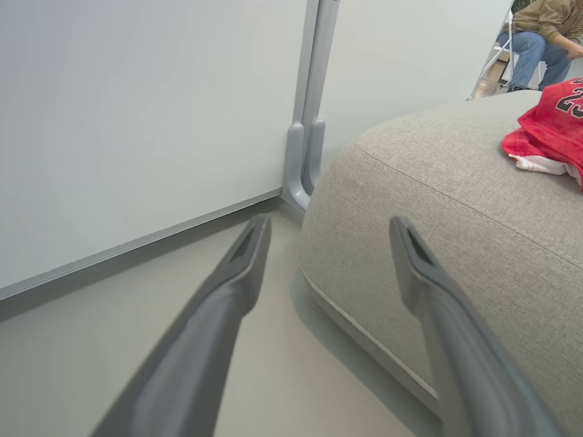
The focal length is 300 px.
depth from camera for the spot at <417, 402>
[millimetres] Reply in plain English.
The camera is separated from the spot at <417, 402> by 424 mm.

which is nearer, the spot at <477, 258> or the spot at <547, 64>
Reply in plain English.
Measured from the camera, the closer of the spot at <477, 258> and the spot at <547, 64> is the spot at <477, 258>.

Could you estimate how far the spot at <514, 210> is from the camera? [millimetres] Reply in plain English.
The distance between the camera and the spot at <514, 210> comes out to 252 mm.

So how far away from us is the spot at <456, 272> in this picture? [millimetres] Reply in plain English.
The z-distance from the camera to the spot at <456, 272> is 264 mm.

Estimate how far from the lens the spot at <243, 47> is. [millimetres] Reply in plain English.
The estimated depth of the spot at <243, 47> from the camera is 449 mm.

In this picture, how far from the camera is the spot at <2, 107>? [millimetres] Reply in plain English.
Seen from the camera, the spot at <2, 107> lies at a depth of 313 mm.

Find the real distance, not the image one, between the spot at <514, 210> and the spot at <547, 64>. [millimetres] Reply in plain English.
distance from the spot at <514, 210> to the spot at <547, 64> is roughly 2629 mm

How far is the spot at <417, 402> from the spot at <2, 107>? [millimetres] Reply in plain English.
A straight line from the spot at <417, 402> to the spot at <2, 107> would be 633 mm long.

